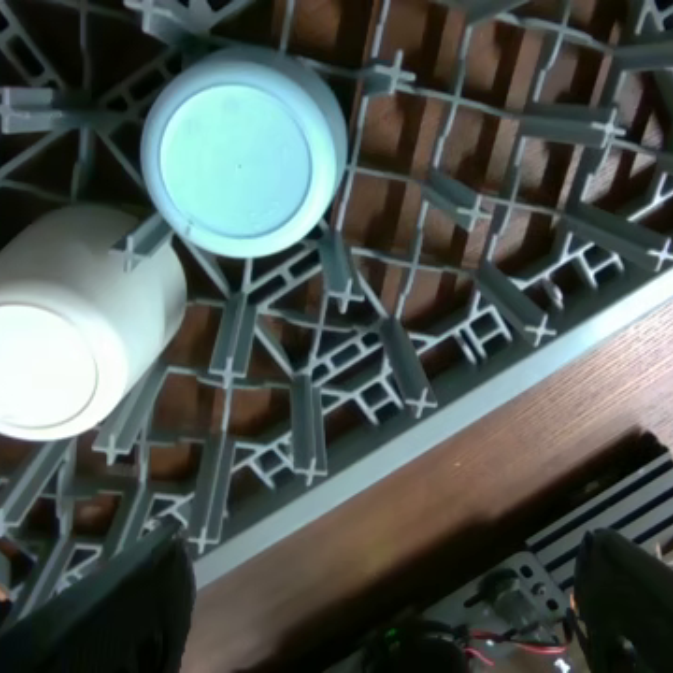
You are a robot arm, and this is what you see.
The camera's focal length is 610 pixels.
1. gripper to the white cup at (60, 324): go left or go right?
That's left.
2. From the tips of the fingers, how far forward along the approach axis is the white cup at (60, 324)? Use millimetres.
Around 100 millimeters to go.
